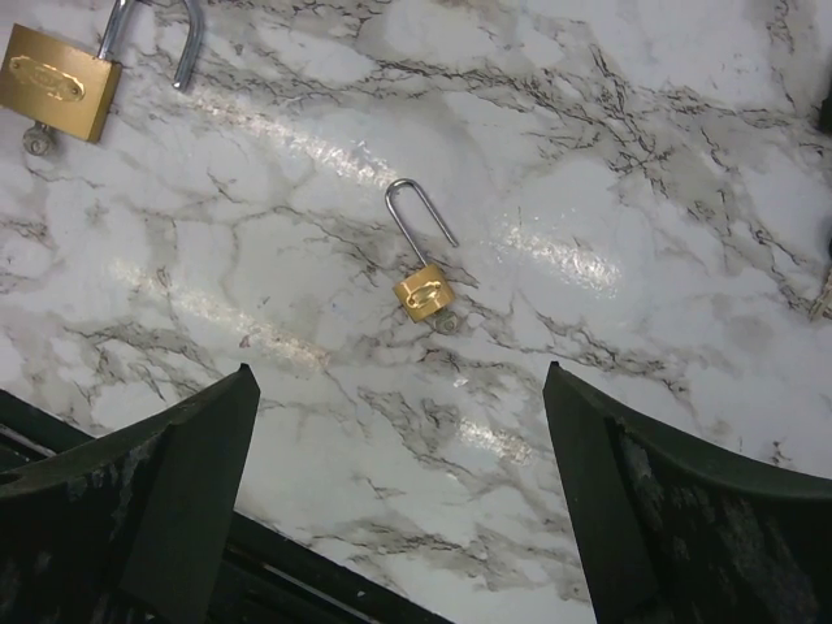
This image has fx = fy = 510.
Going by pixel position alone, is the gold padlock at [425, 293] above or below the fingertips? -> above
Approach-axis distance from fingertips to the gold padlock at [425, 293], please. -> 12.5 cm
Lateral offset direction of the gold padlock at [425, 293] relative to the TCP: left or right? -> right
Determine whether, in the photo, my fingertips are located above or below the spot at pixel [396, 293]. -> below
